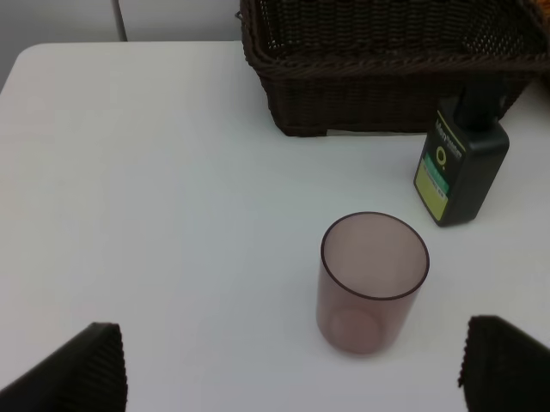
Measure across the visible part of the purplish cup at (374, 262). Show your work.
Actual size: about 10.1 cm
Endpoints: (367, 354), (378, 213)
Apparent size = sqrt((378 - 367)^2 + (354 - 213)^2) = 141 px
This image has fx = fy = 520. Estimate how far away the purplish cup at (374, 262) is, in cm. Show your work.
Distance = focal length * actual size / apparent size = 520 * 10.1 / 141 = 37.2 cm
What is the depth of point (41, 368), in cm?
9.6
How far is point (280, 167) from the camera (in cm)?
50.6
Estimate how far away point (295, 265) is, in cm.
43.1
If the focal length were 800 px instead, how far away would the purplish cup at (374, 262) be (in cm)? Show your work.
Distance = focal length * actual size / apparent size = 800 * 10.1 / 141 = 57.3 cm
